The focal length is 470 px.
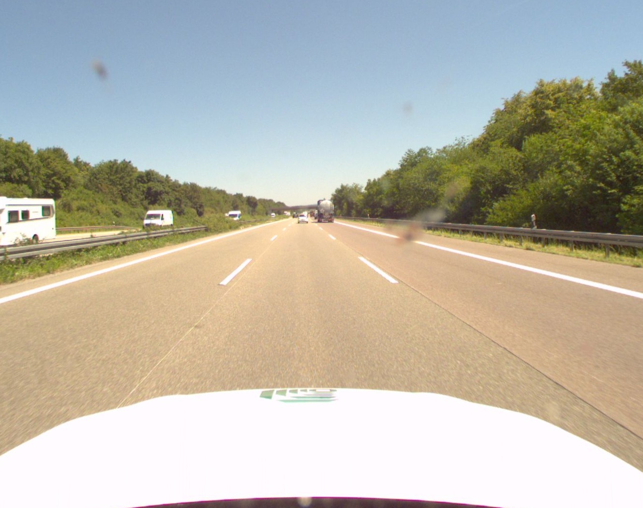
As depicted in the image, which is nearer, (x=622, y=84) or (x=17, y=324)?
(x=17, y=324)

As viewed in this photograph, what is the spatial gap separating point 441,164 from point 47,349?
52.2 metres

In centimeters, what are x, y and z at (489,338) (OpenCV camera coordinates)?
(196, 97, 591)

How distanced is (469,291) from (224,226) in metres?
36.7

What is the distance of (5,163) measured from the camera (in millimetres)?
54440

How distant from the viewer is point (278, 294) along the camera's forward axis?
30.0 feet

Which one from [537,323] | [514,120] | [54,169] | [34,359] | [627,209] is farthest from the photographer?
[54,169]

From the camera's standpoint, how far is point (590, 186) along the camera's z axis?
24.3 meters

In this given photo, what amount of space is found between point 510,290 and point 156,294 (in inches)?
266

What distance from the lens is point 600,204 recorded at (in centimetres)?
2343

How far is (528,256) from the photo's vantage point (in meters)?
15.9

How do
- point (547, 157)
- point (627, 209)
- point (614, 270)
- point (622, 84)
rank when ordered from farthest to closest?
1. point (622, 84)
2. point (547, 157)
3. point (627, 209)
4. point (614, 270)

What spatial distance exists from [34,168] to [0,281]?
56.2 m

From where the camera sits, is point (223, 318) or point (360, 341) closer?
point (360, 341)

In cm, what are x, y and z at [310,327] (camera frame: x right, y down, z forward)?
(-17, 93, 635)

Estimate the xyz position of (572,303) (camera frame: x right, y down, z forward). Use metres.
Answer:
(4.00, 0.74, 8.02)

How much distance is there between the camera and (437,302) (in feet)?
26.8

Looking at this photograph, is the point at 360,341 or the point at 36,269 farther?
the point at 36,269

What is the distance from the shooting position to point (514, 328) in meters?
6.40

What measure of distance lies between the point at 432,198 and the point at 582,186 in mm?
29191

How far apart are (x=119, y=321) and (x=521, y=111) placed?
47332mm

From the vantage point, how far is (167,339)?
5837mm

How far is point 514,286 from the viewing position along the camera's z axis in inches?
389
